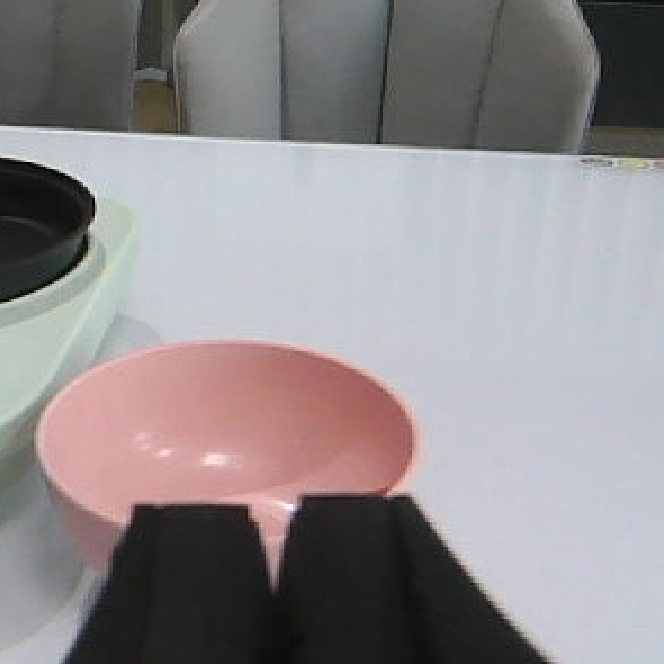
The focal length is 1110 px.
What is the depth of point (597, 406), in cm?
52.9
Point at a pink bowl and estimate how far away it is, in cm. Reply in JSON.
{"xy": [205, 419], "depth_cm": 43.8}
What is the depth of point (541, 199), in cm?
79.5
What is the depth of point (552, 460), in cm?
48.5
